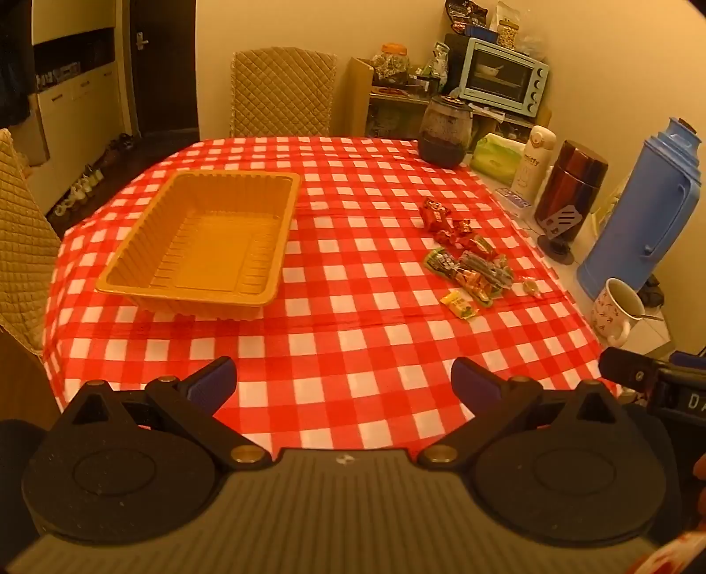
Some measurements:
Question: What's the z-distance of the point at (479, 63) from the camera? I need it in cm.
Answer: Roughly 112 centimeters.

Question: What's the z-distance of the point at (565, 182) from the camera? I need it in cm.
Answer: Roughly 53 centimeters.

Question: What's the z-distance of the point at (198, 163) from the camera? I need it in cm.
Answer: Roughly 65 centimeters.

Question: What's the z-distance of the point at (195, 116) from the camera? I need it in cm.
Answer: Roughly 270 centimeters.

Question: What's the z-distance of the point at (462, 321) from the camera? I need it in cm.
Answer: Roughly 40 centimeters.

